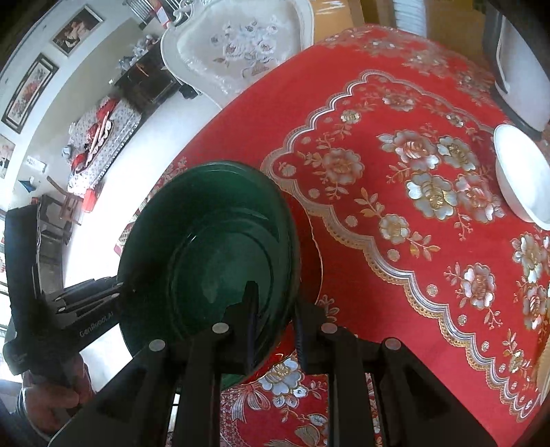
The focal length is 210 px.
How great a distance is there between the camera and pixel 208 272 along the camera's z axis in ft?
0.615

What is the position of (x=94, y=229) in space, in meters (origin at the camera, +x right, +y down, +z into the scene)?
(-2.227, -0.047, 1.962)

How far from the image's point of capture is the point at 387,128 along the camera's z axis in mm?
205

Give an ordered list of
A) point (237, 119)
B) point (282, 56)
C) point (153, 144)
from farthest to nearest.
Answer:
point (153, 144) → point (282, 56) → point (237, 119)

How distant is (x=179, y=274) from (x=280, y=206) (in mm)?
138

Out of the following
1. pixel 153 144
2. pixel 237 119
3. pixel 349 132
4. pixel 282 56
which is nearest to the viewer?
pixel 349 132

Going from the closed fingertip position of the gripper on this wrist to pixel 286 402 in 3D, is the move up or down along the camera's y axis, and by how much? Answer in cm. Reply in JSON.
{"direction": "down", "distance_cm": 12.6}

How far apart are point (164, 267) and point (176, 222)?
0.159 feet

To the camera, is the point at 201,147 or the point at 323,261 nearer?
the point at 323,261

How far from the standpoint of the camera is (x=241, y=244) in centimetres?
18.2

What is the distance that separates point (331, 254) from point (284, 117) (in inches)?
7.99

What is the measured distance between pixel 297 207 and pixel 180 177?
119 mm

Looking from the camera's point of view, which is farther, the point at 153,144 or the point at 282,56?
the point at 153,144

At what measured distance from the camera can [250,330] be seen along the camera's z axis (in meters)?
0.082

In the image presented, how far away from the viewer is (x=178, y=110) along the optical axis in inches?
77.75

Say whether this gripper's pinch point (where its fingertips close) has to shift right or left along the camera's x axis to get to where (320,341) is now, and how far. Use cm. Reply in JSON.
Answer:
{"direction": "right", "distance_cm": 1.8}

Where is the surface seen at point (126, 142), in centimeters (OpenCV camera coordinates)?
(-209.6, -130.9, 229.7)

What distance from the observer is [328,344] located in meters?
0.072

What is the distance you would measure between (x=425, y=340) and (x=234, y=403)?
20.0 centimetres

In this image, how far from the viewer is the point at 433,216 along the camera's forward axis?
16.1cm

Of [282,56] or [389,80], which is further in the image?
[282,56]

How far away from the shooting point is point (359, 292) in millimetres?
170

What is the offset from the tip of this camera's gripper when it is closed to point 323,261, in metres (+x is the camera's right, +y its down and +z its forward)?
(0.045, -0.011, 0.061)

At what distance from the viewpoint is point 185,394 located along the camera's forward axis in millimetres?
45

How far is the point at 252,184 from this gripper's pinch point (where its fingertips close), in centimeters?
7.2

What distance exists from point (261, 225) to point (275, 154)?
0.118 metres

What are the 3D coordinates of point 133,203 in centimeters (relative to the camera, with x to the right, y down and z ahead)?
(-132.4, -28.4, 168.6)
